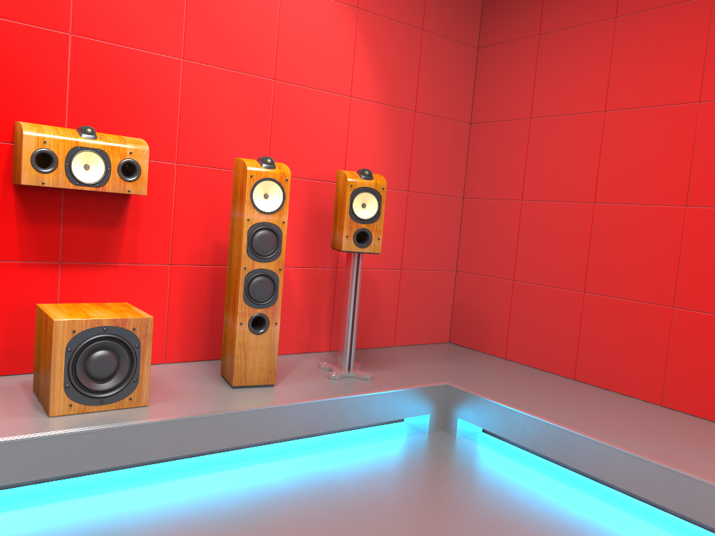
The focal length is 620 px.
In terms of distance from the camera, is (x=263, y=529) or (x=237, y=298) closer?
(x=263, y=529)

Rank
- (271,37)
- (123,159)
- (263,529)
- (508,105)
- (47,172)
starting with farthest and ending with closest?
(508,105), (271,37), (123,159), (47,172), (263,529)

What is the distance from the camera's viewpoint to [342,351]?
3.19 m

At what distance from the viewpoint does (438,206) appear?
409 centimetres

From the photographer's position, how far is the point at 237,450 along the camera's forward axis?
8.94ft

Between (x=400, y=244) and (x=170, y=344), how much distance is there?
156cm

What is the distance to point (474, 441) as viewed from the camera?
309 cm

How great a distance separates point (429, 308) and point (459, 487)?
174 cm

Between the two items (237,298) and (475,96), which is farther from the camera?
(475,96)

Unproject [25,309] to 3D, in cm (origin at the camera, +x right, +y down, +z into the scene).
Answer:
(-145, 18, 271)

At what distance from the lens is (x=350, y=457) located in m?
2.75

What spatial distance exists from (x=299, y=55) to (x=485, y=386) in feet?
6.64

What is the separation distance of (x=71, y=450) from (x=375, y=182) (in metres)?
1.76

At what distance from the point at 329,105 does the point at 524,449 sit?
211 cm

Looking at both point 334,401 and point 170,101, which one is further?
point 170,101

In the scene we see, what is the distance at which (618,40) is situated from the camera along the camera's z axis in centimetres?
332

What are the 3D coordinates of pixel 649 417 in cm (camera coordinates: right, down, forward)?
(137, 70, 290)

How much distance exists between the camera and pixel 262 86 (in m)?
3.25

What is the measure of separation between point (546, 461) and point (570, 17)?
2.47 metres

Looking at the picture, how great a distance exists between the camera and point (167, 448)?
2337 mm

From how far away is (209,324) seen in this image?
10.6 feet

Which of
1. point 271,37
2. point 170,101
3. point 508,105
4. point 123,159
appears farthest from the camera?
point 508,105

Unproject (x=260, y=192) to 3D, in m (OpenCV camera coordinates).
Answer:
(-0.43, -0.34, 2.75)
